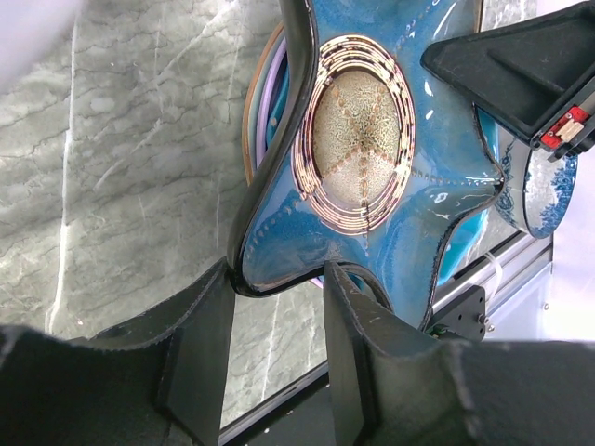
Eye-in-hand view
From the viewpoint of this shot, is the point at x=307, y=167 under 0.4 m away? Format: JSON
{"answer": true}

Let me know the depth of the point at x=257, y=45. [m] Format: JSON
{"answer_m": 0.208}

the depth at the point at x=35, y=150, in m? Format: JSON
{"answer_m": 0.157}

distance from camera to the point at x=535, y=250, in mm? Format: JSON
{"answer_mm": 482}

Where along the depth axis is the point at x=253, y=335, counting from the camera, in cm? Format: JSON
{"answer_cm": 24.0}

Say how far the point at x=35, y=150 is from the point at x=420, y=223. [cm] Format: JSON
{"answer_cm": 20.8}

